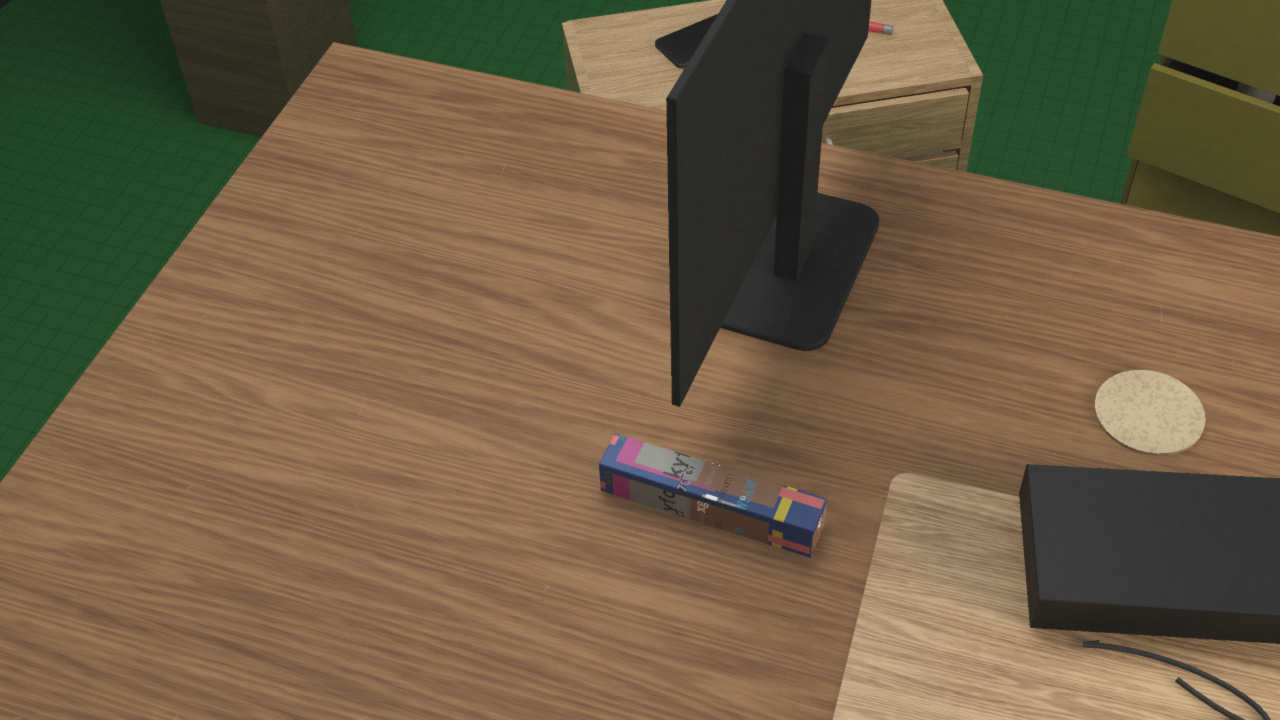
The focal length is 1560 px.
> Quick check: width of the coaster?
0.10 meters
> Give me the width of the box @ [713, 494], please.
0.05 meters
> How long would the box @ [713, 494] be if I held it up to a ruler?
0.21 meters
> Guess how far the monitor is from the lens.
1.45 meters
